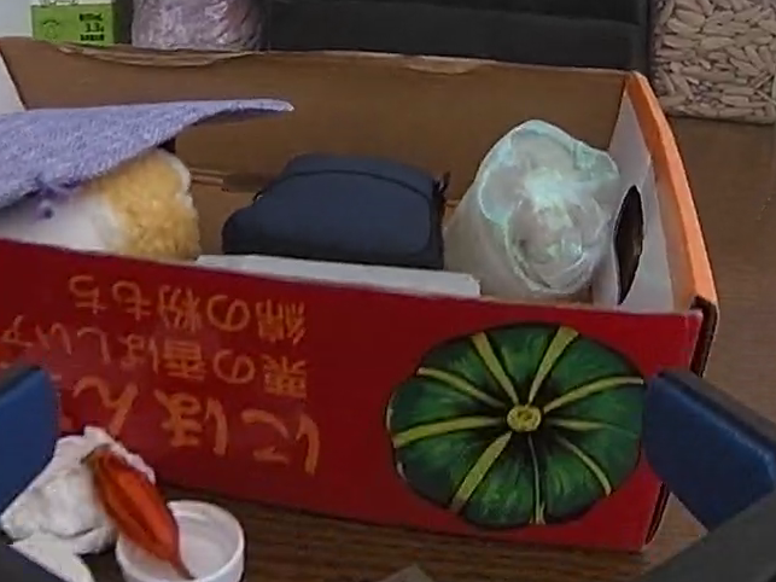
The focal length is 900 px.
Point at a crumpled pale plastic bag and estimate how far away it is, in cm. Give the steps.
Position in the image: (537, 213)
Opposite edges: (470, 186), (610, 254)
Size in the image = sqrt((610 - 470)^2 + (254 - 186)^2) = 156 px
Actual size: about 5.5 cm
Depth = focal length * actual size / size in the image = 900 * 5.5 / 156 = 31.7 cm
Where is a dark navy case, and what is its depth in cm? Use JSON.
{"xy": [334, 213], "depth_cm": 30.4}
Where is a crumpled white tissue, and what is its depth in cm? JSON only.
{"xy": [63, 510], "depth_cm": 19.6}
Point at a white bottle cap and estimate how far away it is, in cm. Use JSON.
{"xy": [213, 580], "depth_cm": 18.4}
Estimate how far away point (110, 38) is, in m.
0.708
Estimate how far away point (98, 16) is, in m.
0.699
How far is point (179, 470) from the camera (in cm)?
22.1
